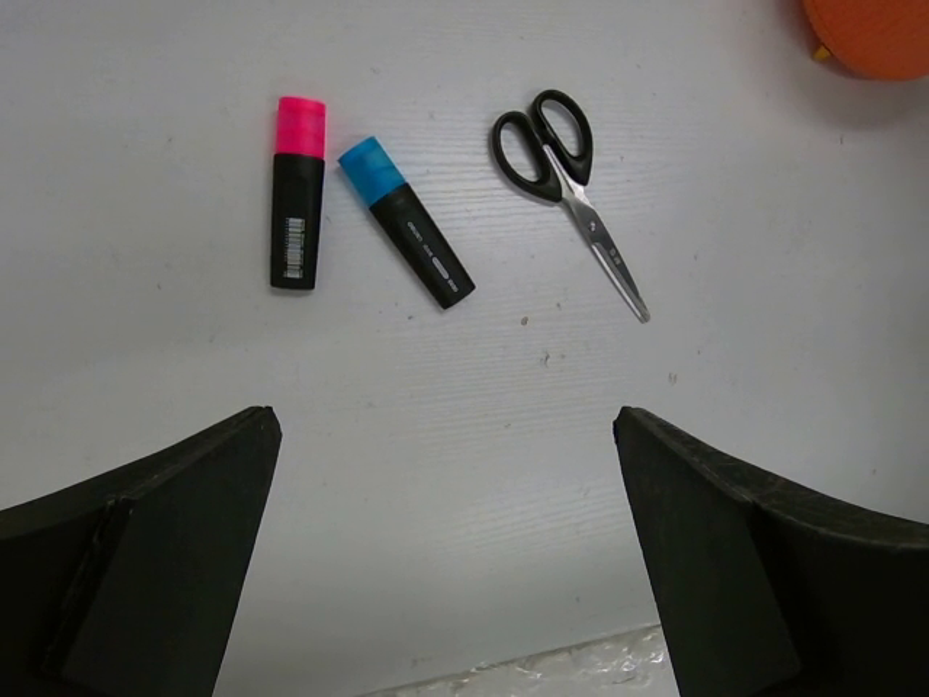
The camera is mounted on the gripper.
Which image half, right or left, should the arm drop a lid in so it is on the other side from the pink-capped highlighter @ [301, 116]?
Right.
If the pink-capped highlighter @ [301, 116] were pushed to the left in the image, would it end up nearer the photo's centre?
No.
